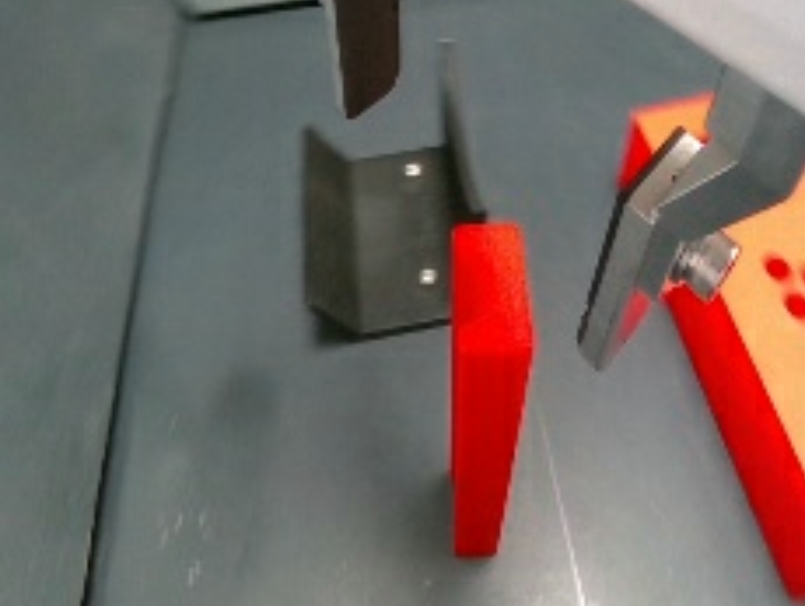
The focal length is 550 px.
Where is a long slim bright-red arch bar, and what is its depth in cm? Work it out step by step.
Position in the image: (491, 345)
Edge pixels: (453, 390), (523, 390)
Apparent size = 523 − 453 = 70 px
True size ≈ 2.3 cm
Distance from the camera = focal length × true size ÷ apparent size = 550 × 2.3 ÷ 70 = 18.1 cm
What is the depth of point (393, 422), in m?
0.323
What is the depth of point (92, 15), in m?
0.431
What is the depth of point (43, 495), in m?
0.277
